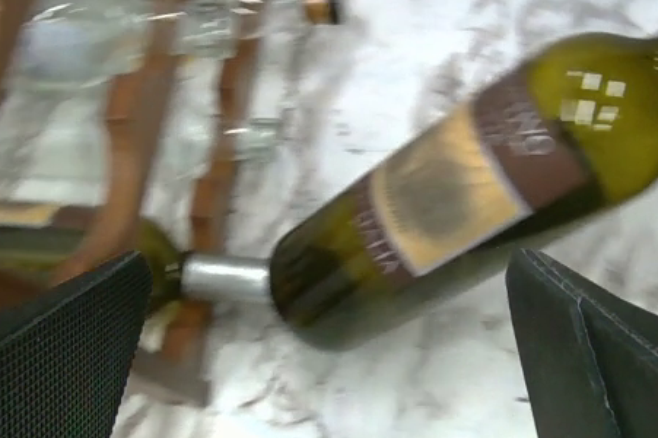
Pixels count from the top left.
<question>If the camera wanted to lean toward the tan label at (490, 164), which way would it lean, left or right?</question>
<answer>right</answer>
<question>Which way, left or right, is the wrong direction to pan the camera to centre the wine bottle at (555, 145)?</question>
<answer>left</answer>
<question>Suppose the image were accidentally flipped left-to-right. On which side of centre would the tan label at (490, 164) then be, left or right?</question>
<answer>left</answer>
